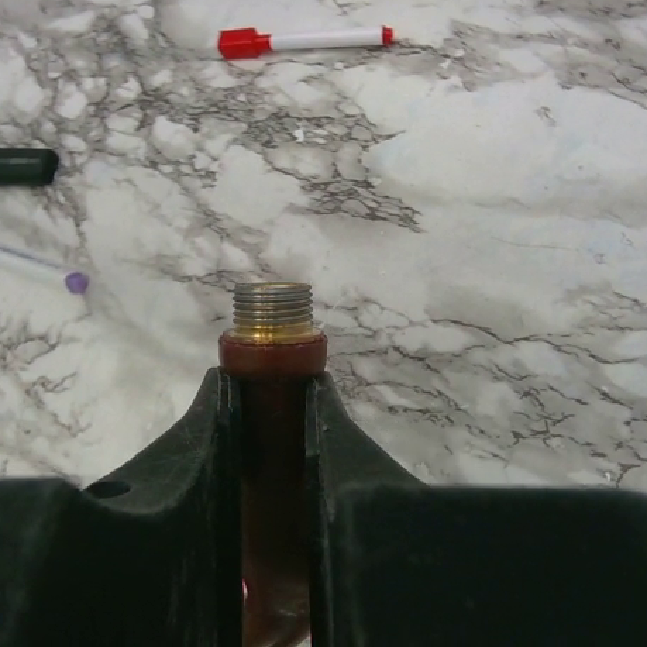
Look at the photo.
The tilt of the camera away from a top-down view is 21°.
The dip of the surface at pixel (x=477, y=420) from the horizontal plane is 0°.
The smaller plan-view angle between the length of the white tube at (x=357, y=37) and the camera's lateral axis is 12°.
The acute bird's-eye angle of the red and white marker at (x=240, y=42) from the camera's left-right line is 9°.
